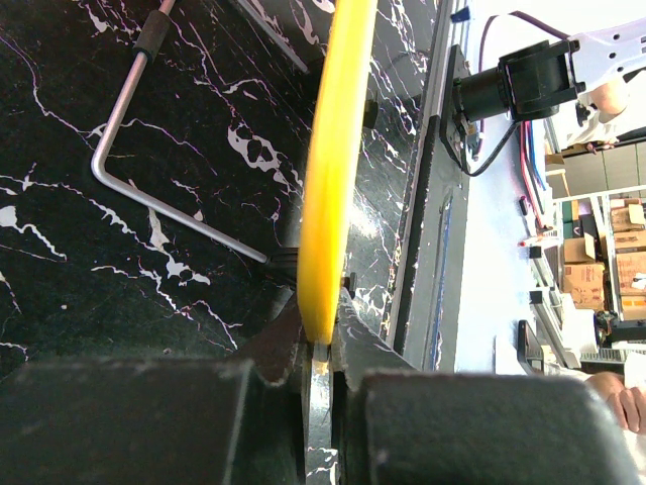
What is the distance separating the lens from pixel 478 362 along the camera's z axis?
1.725 feet

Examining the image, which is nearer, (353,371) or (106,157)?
(353,371)

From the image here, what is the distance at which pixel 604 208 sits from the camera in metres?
3.688

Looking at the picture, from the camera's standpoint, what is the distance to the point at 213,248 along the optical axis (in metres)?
0.214

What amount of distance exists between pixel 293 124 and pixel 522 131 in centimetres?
79.4

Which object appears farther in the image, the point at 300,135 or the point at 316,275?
the point at 300,135

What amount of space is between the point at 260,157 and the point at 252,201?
0.102 ft

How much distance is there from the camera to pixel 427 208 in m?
0.446

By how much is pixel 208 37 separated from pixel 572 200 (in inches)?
175.81

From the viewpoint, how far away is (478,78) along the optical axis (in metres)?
0.530

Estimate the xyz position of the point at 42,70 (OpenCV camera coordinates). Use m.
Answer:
(-0.114, -0.071, 0.158)

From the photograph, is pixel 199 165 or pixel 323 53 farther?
pixel 323 53

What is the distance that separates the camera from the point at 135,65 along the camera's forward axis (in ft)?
0.618

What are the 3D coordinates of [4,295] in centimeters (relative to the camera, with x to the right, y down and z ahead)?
(-11.5, 1.8, 14.0)

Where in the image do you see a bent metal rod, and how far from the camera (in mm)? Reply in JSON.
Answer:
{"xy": [149, 201], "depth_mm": 188}

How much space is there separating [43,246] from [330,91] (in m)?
0.134

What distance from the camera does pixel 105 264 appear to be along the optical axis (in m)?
0.168

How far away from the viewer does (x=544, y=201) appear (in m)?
1.066
